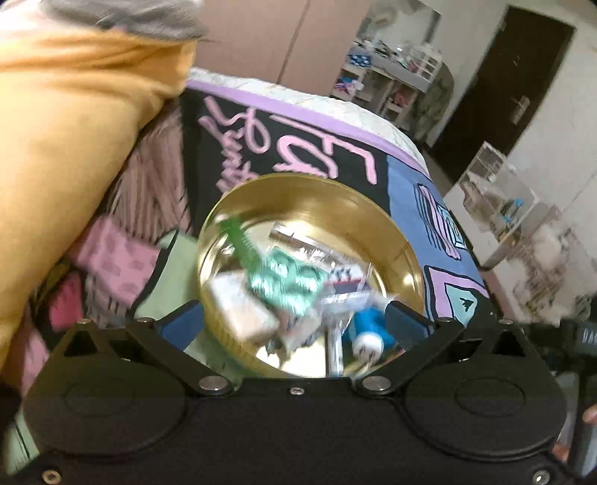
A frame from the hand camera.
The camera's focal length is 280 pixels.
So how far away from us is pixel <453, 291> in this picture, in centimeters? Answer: 43.2 centimeters
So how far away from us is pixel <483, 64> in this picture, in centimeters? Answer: 189.7 centimeters
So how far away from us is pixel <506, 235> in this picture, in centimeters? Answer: 132.4 centimeters
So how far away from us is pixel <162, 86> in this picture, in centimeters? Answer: 39.5 centimeters
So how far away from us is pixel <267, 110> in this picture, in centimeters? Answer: 58.2 centimeters
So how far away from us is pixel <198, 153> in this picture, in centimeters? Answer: 44.4 centimeters
